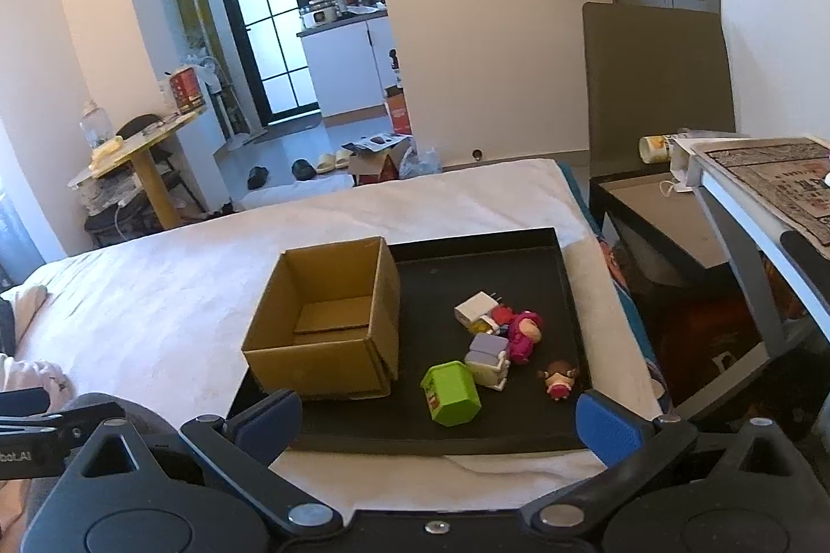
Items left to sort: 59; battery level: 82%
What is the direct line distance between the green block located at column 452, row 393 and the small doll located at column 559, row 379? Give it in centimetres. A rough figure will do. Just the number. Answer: 11
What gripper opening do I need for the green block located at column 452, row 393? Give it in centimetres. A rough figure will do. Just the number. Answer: 5
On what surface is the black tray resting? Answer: The tray is resting on a bed covered with a pale sheet.
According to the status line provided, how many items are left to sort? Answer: There are 59 items left to sort.
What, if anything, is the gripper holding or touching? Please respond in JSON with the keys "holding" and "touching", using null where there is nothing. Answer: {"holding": null, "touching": null}
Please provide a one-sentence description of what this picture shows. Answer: A gripper faces a bed on which a black tray holds an open cardboard box, a bright green container and several small toys and other items, with a room and a doorway visible beyond.
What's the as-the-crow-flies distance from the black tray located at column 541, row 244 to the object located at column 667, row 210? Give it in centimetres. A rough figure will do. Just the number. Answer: 28
